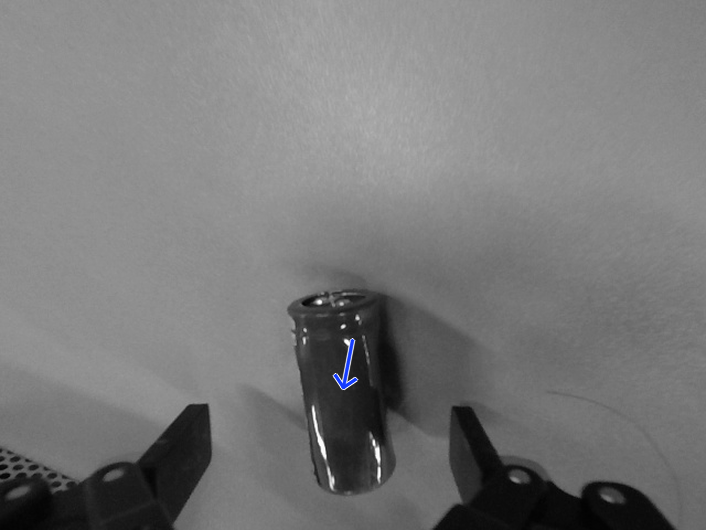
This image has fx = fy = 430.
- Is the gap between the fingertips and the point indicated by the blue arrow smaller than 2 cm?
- No.
